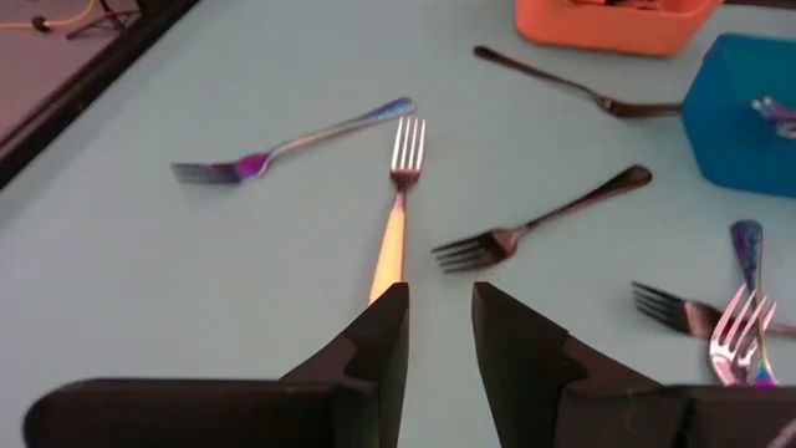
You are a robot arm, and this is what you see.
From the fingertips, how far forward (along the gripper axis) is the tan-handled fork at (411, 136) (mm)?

around 253 mm

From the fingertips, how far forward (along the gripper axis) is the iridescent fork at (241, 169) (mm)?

around 207 mm

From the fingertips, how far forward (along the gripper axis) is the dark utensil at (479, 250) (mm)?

around 160 mm

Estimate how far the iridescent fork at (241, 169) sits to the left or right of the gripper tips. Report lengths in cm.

13.3 cm to the left

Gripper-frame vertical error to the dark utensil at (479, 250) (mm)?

55 mm down

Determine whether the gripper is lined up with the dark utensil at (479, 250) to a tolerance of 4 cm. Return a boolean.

false

